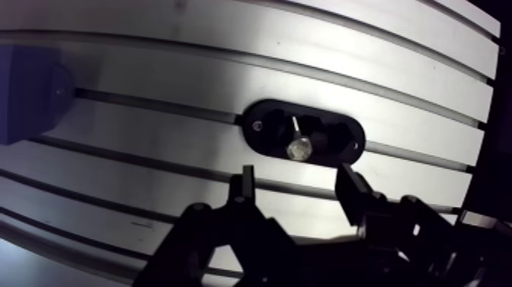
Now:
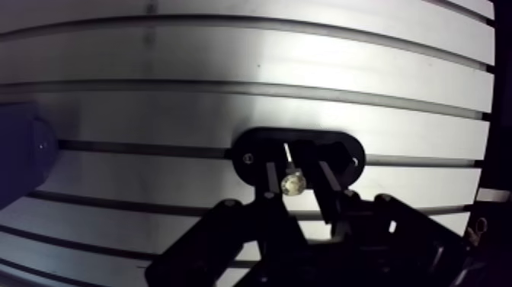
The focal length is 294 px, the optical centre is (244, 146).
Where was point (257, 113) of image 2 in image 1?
[271, 86]
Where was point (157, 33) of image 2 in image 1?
[189, 0]
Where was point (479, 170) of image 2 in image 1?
[470, 176]
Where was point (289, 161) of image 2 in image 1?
[297, 130]
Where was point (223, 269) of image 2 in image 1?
on the gripper
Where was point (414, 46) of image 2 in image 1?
[421, 49]
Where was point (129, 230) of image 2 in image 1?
[130, 184]
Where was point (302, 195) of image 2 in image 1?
[302, 171]
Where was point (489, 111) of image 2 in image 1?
[485, 120]
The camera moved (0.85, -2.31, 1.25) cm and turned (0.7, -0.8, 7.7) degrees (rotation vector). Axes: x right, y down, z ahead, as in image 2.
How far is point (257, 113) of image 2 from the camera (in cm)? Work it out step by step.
In image 1: (271, 86)
Lens distortion: small
Without the rotation = (271, 86) rotated by (-0.7, 0.8, -7.7) degrees = (267, 86)
Parallax in y = 86 - 113 = -27 px
Pixels from centre = 86 - 146 = -60 px
Depth = (focal length * move down - pixels from centre * move ahead) / parallax = (294 * (-2.31) - (-60) * 1.25) / (-27) = (-679.14 - (-75)) / (-27) = -604.14 / (-27) = 22.4 cm
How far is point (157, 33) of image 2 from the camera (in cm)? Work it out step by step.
In image 1: (189, 0)
Lens distortion: too large to triangulate
Depth: about 20.0 cm
